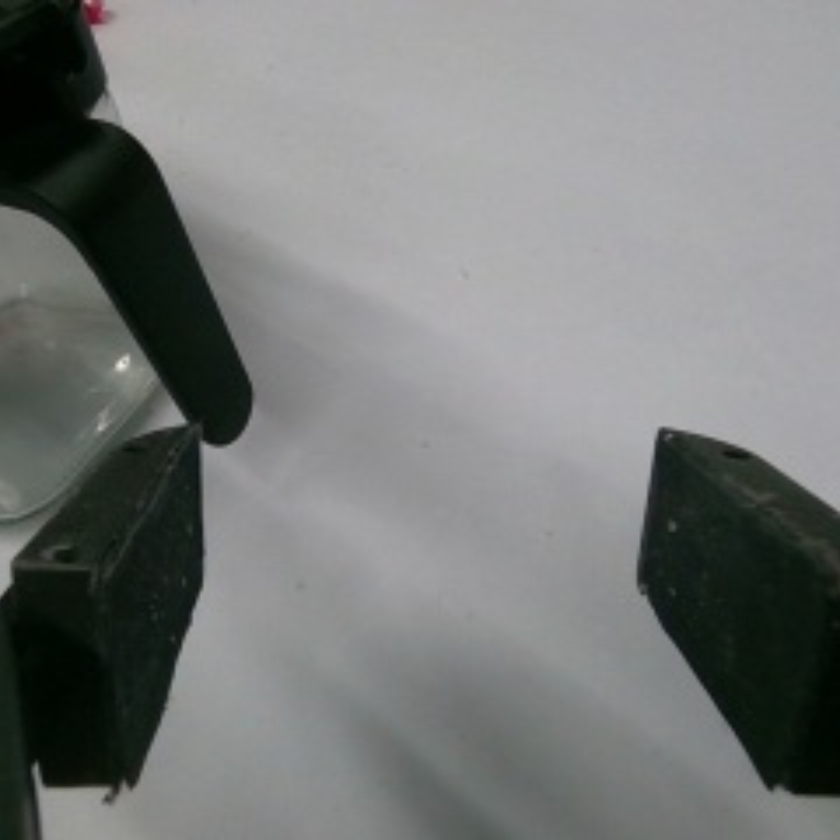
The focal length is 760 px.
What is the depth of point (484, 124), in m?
0.242
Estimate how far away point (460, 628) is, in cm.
13.3
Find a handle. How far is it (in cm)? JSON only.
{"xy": [75, 173], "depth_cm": 10.6}
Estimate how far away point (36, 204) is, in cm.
10.5
